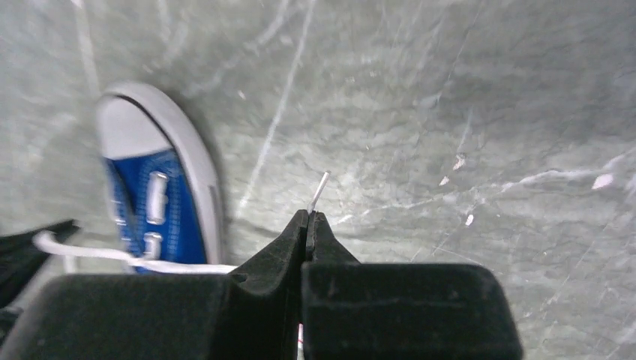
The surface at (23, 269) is 0.10 metres above the table.
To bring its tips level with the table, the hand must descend 0.09 metres.
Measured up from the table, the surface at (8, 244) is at 0.10 metres.
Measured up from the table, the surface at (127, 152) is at 0.04 metres.
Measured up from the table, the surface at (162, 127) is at 0.03 metres.
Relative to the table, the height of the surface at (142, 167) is 0.04 metres.
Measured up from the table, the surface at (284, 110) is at 0.00 metres.
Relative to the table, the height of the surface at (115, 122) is 0.04 metres.
